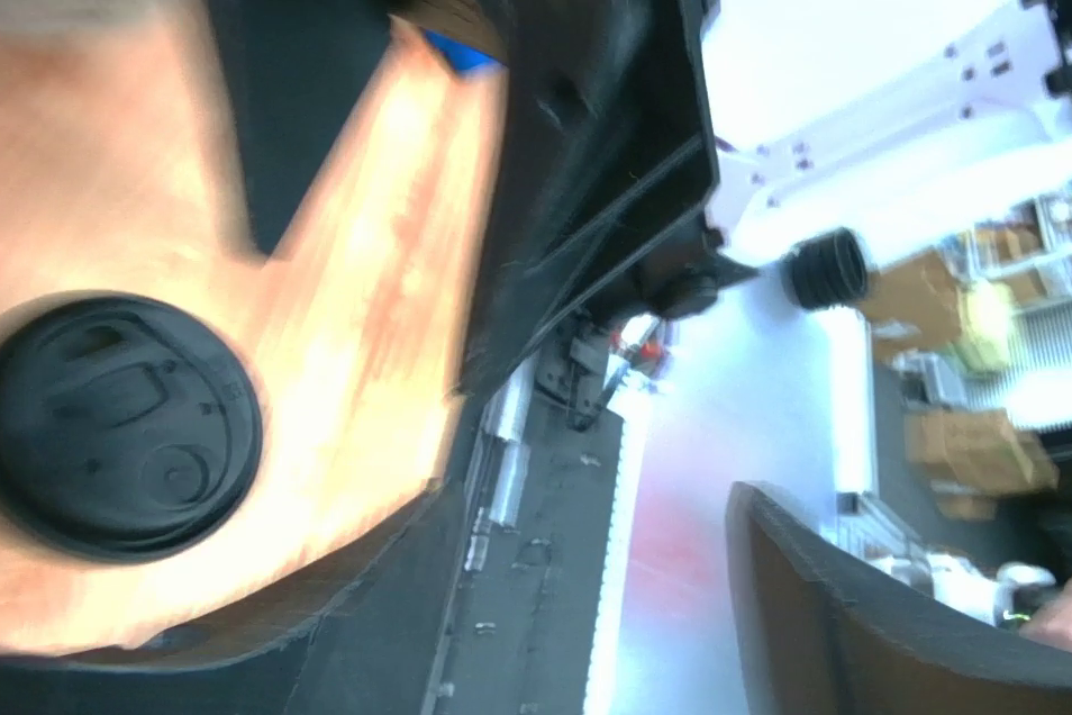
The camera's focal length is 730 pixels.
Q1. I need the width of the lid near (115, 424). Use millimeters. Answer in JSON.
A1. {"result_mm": 79}

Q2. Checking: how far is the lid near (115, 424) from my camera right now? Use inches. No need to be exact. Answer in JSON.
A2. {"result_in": 8}

